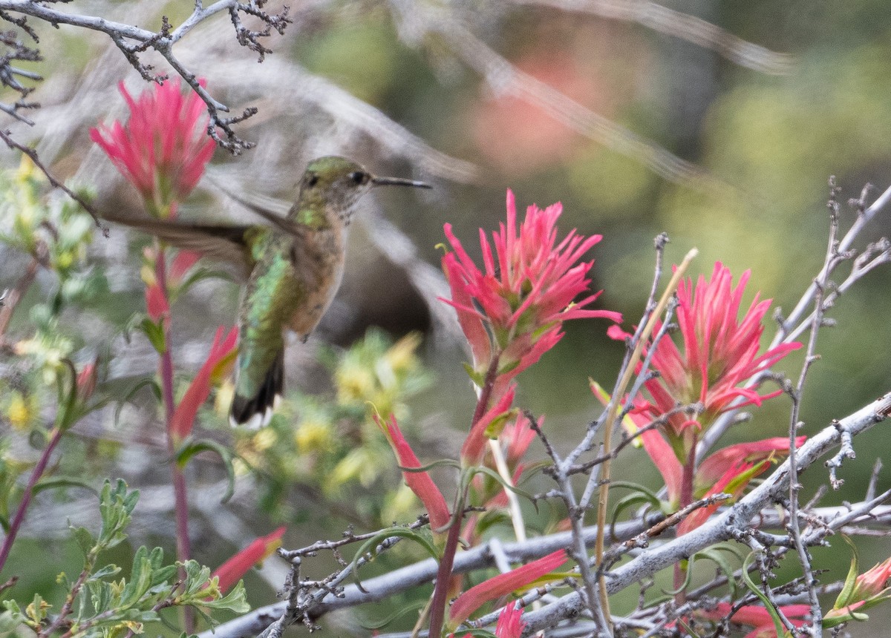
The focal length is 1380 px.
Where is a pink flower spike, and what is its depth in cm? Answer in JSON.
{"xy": [712, 351], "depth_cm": 39.1}
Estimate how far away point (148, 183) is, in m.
0.45
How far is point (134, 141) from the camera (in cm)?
44.7
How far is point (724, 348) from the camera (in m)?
0.39
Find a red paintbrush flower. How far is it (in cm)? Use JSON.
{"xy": [520, 290], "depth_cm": 36.4}
